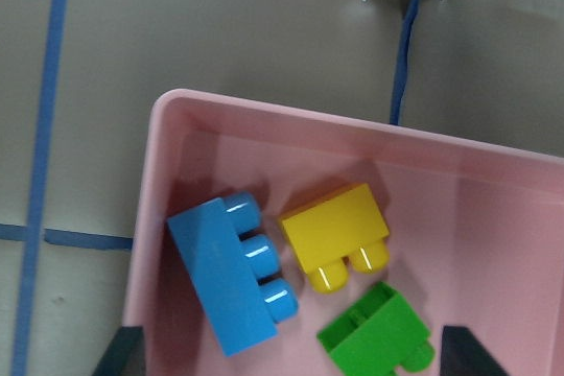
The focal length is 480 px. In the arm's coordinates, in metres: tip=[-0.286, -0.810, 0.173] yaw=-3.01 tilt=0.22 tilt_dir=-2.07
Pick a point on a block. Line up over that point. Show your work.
Block: at (227, 265)
Going straight down, the gripper lands at: (250, 264)
Offset right in the picture ≈ -0.014 m
Offset up in the picture ≈ -0.001 m
Picture right, in the arm's axes = (cos(yaw), sin(yaw)) = (cos(-3.01), sin(-3.01)) = (-0.991, -0.131)
Picture up, in the arm's axes = (-sin(yaw), cos(yaw)) = (0.131, -0.991)
Move = offset right * picture right + offset up * picture up = -0.014 * (-0.991, -0.131) + (-0.001) * (0.131, -0.991) = (0.014, 0.003) m
New position = tip + move = (-0.286, -0.810) + (0.014, 0.003) = (-0.272, -0.807) m
Length of the move = sqrt(0.014^2 + 0.003^2) = 0.014 m
Already lined up (within 0.02 m)? 0.014 < 0.02, so yes
